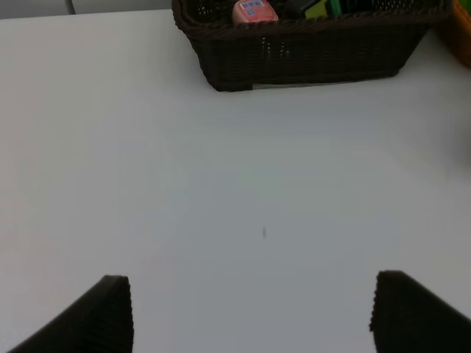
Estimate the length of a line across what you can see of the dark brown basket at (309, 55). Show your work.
Physical span ≈ 25.5 cm
Edges: (191, 45), (416, 45)
Span in the image = 416 - 191 = 225 px
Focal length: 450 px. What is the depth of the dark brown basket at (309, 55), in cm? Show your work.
Depth = focal length · physical span / span in the image = 450 · 25.5 / 225 = 51.0 cm
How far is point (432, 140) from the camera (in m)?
0.499
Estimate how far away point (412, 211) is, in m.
0.444
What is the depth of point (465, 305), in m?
0.388
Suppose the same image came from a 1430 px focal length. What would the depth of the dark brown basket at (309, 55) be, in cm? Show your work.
Depth = focal length · physical span / span in the image = 1430 · 25.5 / 225 = 162.1 cm
